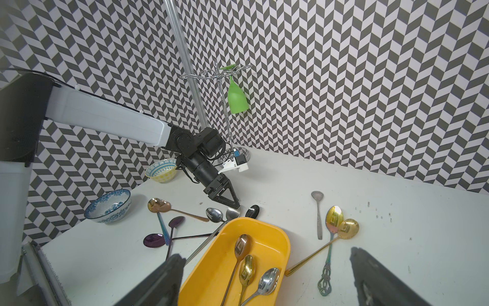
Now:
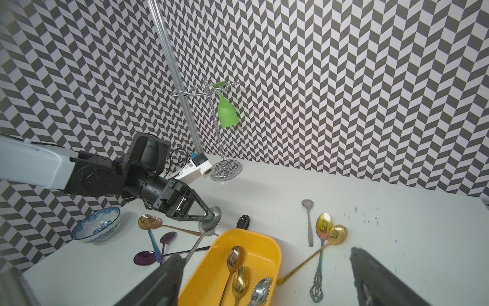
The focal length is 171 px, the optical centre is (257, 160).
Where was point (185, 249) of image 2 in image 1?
[193, 234]
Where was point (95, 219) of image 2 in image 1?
[107, 200]
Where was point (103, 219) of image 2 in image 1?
[115, 200]
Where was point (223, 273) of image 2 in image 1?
[230, 260]
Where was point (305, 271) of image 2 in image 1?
[313, 264]
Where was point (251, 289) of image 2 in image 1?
[258, 278]
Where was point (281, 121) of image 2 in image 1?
[293, 108]
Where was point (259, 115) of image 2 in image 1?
[270, 102]
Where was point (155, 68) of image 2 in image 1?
[164, 50]
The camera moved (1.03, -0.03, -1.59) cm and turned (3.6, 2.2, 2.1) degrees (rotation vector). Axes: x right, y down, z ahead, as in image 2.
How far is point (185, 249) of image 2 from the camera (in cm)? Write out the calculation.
Match in image 1: (193, 234)
Lens distortion: small, but non-square pixels can throw off triangulation
Depth ~ 45.3 cm
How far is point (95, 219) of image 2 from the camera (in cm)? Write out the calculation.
Match in image 1: (107, 200)
Lens distortion: small
Corrected for the turn = (107, 200) rotated by (-3.6, -2.2, -2.1) degrees = (94, 219)
Disparity in x = 94 - 95 = -1 px, too small to triangulate
Depth ~ 56.3 cm
